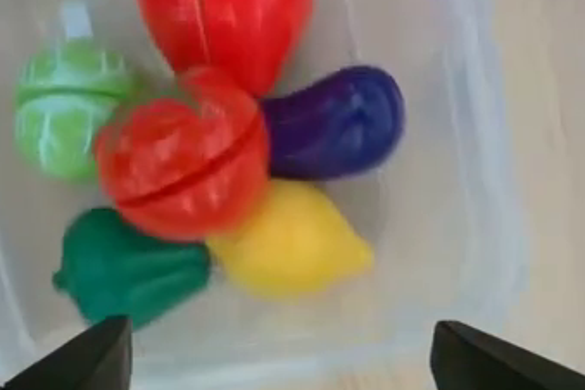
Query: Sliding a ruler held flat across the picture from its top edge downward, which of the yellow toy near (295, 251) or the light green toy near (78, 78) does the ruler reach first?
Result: The light green toy.
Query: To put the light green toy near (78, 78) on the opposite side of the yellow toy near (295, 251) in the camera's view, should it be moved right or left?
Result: Right.
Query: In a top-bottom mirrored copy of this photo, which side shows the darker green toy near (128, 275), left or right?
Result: Left.
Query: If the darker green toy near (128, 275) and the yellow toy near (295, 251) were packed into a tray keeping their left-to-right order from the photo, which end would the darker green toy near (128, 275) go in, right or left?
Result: Left.
